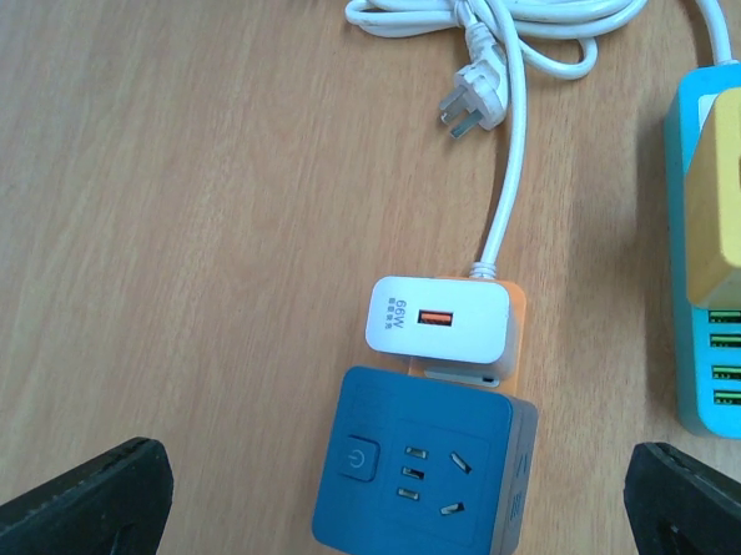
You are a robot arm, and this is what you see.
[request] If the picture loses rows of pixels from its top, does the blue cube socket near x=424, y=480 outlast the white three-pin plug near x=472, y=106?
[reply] Yes.
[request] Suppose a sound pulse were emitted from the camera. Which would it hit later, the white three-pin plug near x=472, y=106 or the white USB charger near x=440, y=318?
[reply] The white three-pin plug.
